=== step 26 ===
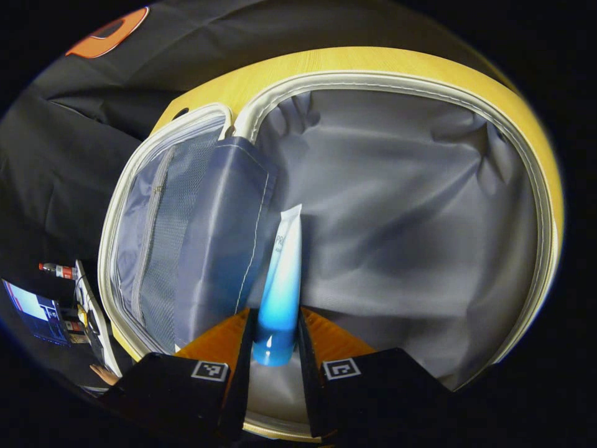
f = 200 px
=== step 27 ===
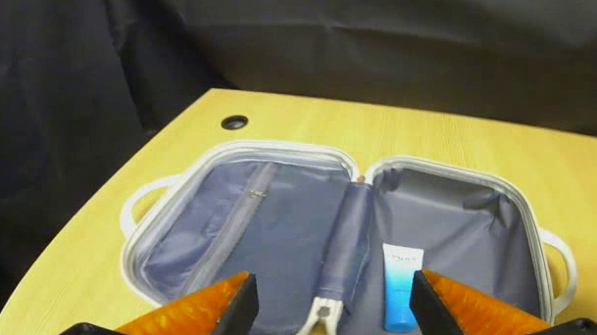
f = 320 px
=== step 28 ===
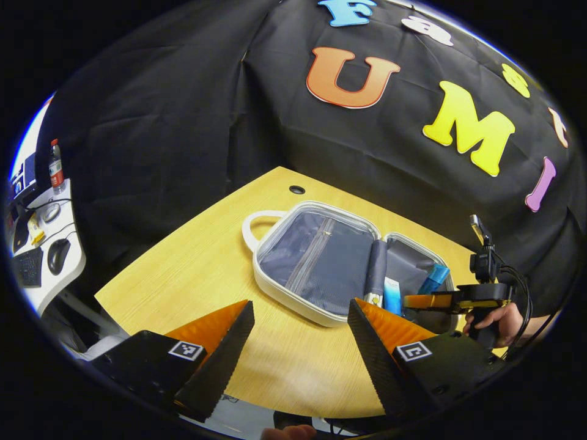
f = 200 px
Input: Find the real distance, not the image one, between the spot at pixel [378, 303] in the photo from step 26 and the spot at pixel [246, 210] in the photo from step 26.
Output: approximately 11.5 cm
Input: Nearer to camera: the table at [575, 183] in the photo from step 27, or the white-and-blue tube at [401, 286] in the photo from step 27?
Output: the white-and-blue tube
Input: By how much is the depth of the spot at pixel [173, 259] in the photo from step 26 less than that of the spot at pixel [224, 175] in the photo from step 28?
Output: 61.1 cm
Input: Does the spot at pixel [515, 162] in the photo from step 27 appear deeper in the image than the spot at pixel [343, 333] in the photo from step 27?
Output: yes
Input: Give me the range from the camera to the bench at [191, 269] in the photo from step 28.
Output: approximately 29.2 cm
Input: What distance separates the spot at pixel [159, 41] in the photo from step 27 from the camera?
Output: approximately 63.4 cm
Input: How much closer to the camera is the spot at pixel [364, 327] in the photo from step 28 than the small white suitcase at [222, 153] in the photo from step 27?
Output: 30.1 cm
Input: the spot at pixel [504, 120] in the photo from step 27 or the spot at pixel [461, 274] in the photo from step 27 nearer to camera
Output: the spot at pixel [461, 274] in the photo from step 27
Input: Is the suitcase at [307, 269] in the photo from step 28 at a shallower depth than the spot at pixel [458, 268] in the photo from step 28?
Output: yes
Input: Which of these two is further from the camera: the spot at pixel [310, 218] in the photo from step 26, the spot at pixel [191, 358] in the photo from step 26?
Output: the spot at pixel [310, 218] in the photo from step 26
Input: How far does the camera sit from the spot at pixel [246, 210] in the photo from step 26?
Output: approximately 11.7 cm
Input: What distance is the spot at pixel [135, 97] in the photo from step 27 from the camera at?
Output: approximately 71.6 cm
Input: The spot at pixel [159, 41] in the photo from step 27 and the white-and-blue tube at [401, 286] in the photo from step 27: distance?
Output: approximately 73.5 cm
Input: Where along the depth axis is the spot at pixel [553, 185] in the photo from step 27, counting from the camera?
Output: approximately 39.2 cm
